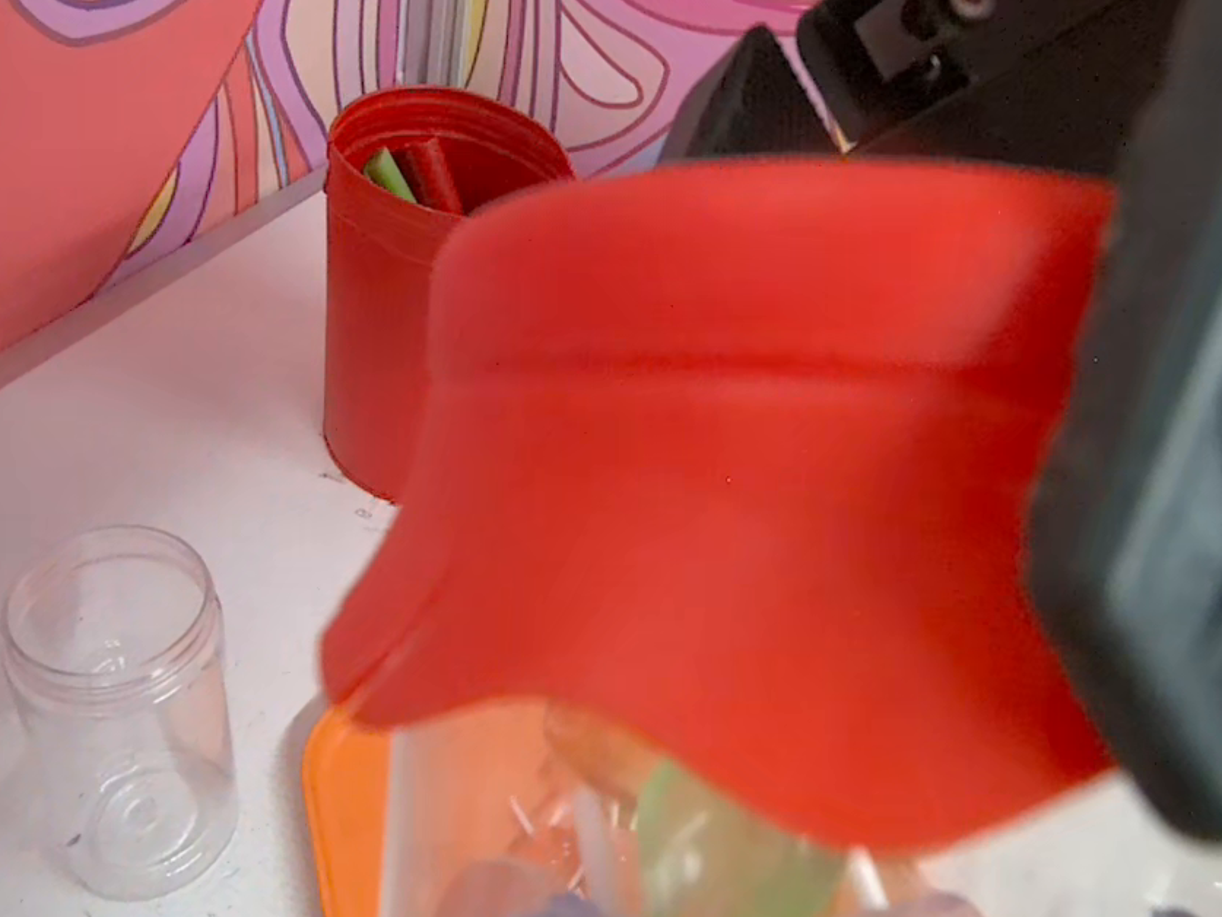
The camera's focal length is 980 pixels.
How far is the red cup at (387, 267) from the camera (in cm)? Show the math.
True span ~ 14.4 cm
Edge pixels: (326, 380), (481, 98)
Span in pixels = sqrt((481 - 326)**2 + (380 - 98)**2) = 322 px
Depth = focal length * true span / span in pixels = 980 * 14.4 / 322 = 43.8 cm
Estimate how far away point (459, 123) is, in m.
0.47
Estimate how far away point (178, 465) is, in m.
0.46
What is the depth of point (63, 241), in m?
0.52
